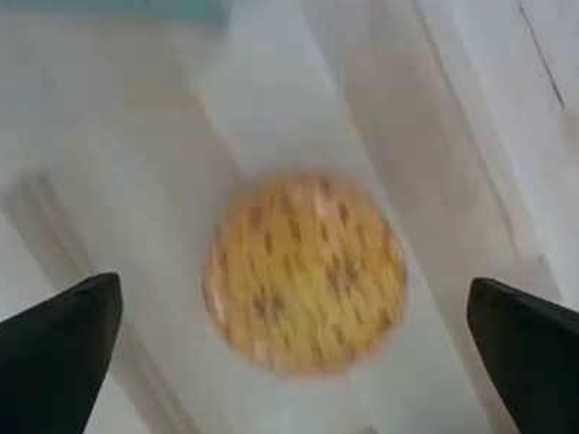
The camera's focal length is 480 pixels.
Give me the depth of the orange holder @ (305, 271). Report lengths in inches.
The camera is 5.6 inches from the orange holder @ (305, 271).

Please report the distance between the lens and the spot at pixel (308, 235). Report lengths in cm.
It's roughly 14.0 centimeters from the lens.

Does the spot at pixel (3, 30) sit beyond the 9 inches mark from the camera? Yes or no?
No

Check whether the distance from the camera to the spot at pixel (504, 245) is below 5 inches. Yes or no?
No

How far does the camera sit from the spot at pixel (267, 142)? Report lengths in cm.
It's 17.2 centimeters away.

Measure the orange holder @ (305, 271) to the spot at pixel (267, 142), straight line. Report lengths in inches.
2.1 inches

